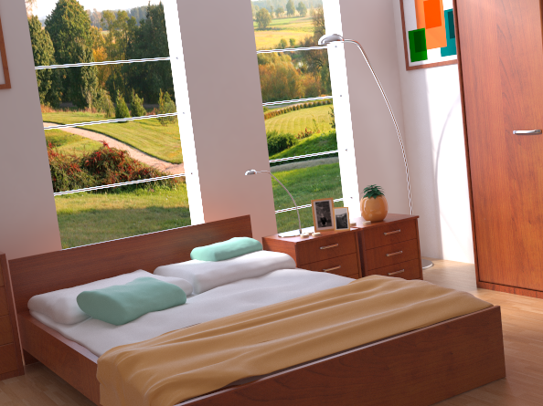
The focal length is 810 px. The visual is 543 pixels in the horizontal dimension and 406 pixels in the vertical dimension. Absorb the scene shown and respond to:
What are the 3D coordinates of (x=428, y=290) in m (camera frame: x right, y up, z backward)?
(0.67, -0.37, -3.43)

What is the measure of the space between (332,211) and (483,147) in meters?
0.93

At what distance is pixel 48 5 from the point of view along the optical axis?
6535mm

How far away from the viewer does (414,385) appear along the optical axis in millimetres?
2996

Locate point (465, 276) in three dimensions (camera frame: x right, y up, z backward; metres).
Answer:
(1.21, -0.46, -5.05)

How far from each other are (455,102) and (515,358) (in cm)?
228

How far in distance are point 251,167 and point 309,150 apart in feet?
7.57

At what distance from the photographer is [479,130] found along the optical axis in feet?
14.9

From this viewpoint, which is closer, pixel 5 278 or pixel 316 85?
pixel 5 278

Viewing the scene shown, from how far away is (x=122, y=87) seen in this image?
6.85m

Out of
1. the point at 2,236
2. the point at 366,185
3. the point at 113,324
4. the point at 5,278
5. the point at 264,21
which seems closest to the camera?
the point at 113,324

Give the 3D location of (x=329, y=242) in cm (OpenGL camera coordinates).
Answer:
(33, -23, -464)

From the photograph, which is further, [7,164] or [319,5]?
[319,5]

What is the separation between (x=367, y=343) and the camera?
116 inches

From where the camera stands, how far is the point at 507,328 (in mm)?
3882

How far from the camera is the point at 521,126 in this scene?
4274mm

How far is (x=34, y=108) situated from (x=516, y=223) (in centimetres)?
271

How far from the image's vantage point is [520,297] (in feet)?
14.5

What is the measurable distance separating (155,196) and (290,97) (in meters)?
1.51

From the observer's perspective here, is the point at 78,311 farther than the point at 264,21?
No

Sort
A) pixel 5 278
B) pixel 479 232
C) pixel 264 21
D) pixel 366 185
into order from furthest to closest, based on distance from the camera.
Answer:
1. pixel 264 21
2. pixel 366 185
3. pixel 479 232
4. pixel 5 278

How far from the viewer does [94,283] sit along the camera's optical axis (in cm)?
422

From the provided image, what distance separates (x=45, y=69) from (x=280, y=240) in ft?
9.71
